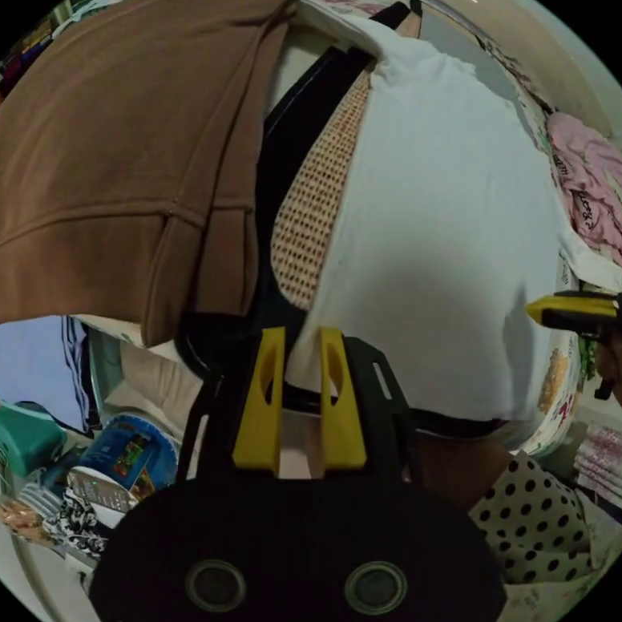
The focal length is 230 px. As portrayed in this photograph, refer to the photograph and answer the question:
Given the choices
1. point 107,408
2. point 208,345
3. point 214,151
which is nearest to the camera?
point 214,151

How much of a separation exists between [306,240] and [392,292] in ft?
0.38

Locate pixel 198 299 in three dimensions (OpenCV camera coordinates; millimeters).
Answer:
(-76, -9, 141)

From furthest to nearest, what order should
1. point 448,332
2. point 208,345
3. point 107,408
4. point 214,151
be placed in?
point 107,408, point 448,332, point 208,345, point 214,151

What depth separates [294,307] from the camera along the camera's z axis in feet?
0.75

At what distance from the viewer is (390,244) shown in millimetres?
252

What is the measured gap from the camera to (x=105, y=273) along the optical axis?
110 mm

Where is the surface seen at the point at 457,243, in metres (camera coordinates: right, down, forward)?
(0.212, -0.100, 0.280)

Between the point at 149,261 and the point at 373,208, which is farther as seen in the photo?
the point at 373,208

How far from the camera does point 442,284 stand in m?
0.27

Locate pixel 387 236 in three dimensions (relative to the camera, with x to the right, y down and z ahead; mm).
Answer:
(91, -88, 251)

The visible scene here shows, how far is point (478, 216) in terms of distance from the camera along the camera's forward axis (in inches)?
11.52

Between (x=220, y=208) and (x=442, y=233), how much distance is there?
0.935 feet

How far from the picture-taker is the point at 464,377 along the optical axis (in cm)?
29.5

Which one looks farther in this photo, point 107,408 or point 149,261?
point 107,408

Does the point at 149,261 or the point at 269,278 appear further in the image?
the point at 269,278

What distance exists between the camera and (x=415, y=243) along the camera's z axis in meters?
0.26

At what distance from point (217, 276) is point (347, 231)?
15.8 centimetres

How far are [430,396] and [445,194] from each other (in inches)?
11.54

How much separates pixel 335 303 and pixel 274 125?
22.8 cm

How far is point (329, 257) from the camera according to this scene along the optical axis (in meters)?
0.23

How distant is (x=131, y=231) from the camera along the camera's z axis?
0.10 m

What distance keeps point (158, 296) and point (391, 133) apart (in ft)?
1.14
